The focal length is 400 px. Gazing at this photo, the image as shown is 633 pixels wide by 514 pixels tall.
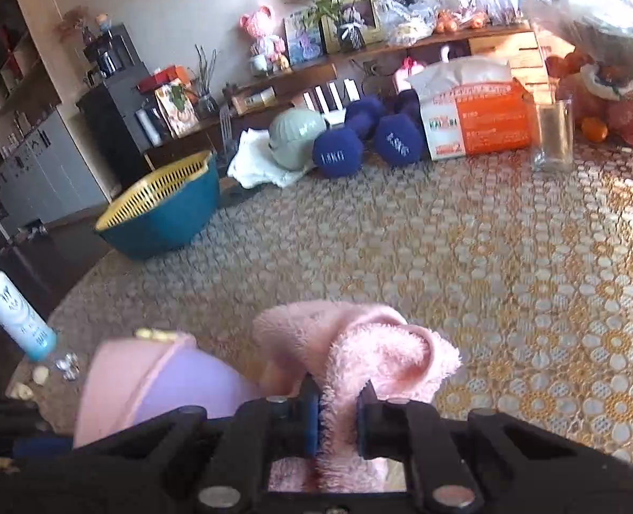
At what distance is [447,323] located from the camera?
240 mm

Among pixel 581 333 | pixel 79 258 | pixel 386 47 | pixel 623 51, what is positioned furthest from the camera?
pixel 79 258

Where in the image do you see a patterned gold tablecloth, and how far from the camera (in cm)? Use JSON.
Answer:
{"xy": [532, 299], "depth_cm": 22.7}

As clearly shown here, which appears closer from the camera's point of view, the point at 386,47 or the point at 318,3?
the point at 386,47

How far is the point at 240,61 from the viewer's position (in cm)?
201.0

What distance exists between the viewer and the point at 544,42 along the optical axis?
36.1cm

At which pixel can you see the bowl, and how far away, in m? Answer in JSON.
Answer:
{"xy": [144, 380], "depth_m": 0.138}

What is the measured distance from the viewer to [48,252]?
9.339 ft

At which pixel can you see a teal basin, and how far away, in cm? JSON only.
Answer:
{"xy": [160, 208], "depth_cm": 42.3}

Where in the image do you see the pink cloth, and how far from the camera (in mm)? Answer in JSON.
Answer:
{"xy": [373, 352], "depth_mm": 133}

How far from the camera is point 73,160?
2.677m

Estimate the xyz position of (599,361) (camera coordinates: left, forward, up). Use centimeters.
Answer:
(-15.6, 17.3, -5.5)

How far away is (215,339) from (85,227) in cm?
311.8

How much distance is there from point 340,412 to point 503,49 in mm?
1532

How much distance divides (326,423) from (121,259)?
1.717 ft

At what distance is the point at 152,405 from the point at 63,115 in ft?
10.302

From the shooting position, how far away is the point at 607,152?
330 mm

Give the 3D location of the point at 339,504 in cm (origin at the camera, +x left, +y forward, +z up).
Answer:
(-0.3, 5.1, -3.7)

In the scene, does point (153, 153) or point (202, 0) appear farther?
point (153, 153)

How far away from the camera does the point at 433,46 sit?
4.550 ft

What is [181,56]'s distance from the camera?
2113 millimetres
